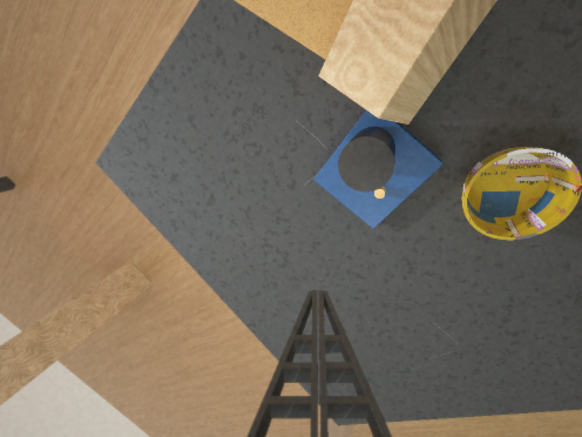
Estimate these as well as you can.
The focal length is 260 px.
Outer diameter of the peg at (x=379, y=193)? ~0.3 in.
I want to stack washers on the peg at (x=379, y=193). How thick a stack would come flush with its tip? ~0.4 in.
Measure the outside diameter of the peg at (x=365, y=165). ~1.5 in.
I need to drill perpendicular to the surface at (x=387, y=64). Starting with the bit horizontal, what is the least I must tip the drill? ~73°.
